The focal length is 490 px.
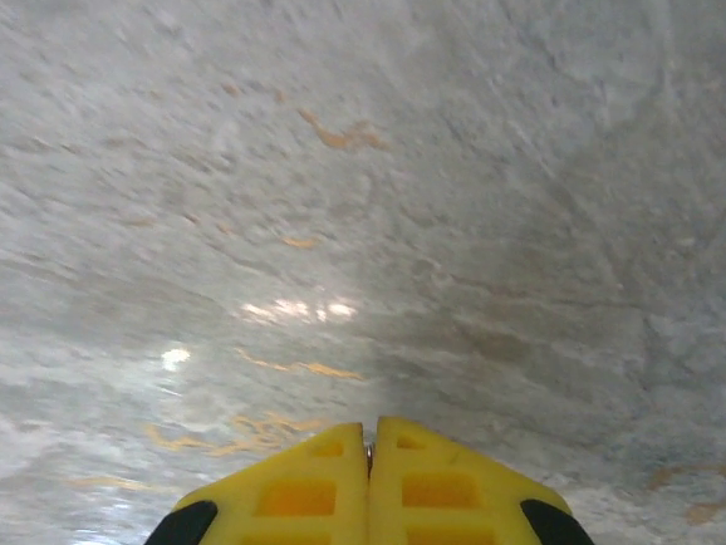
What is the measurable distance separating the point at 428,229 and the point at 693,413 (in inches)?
2.18

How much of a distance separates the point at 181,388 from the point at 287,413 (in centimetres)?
2.7

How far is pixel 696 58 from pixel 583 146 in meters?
0.018

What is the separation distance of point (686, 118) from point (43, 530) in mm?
196

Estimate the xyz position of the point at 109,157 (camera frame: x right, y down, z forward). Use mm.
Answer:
(-51, -23, 98)

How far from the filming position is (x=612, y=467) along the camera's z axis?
9.2cm

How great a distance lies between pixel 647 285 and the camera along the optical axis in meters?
0.079

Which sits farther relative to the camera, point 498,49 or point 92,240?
point 92,240

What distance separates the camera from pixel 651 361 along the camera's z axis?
0.083m

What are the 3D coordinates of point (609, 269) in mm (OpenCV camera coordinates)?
(40, -1, 79)

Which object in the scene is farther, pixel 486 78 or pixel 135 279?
pixel 135 279

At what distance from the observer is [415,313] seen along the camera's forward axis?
0.092m

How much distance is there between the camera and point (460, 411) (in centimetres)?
9.7

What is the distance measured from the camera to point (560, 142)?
7.5 cm

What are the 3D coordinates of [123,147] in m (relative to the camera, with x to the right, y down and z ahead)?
(-0.048, -0.025, 0.096)

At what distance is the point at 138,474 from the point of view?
0.427ft

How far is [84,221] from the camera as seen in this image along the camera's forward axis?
106mm

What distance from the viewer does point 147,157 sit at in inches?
3.77

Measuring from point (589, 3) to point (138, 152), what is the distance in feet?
0.271

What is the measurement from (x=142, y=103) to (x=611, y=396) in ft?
0.333

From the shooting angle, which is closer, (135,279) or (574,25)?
(574,25)
